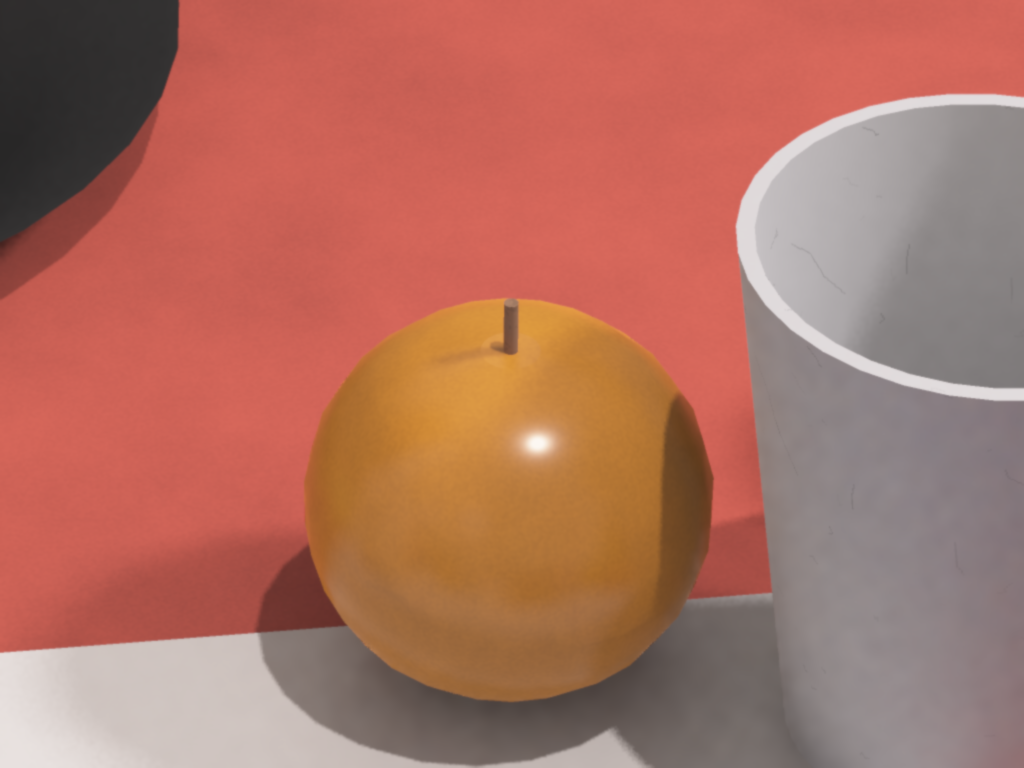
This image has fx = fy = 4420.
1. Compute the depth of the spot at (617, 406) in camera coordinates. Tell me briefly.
74.6 cm, roughly.
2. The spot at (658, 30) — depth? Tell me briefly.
Roughly 94.9 cm.
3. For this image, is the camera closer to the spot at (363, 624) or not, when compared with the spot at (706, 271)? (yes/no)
Yes.
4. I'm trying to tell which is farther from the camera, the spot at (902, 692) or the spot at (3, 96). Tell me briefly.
Probably the spot at (3, 96).
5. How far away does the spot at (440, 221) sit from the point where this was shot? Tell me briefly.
Its depth is about 89.4 cm.
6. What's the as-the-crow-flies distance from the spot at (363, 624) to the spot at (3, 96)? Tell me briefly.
They're about 20.5 cm apart.
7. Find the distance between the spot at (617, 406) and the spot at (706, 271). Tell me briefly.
~14.0 cm
